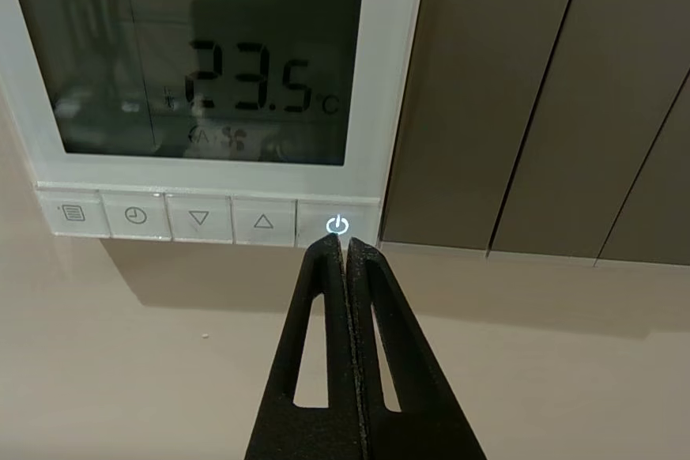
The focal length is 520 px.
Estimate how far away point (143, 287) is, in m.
0.173
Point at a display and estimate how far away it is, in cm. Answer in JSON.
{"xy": [197, 66], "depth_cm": 10.5}
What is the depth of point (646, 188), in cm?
12.1
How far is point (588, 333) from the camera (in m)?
0.181
